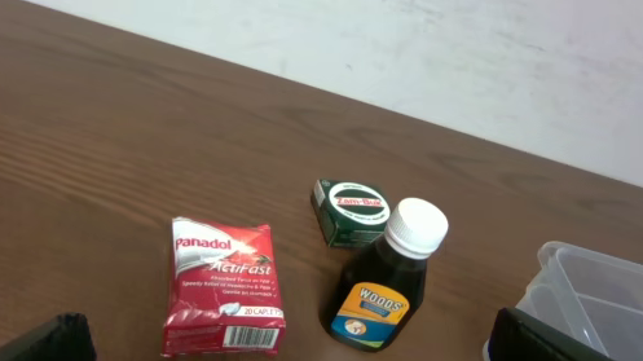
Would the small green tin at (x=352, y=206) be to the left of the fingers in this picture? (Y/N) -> N.
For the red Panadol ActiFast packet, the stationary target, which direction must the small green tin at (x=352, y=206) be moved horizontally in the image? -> Left.
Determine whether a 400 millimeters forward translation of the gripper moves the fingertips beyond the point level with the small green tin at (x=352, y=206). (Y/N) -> Y.
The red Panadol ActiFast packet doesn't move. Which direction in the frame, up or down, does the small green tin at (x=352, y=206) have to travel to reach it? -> Down.
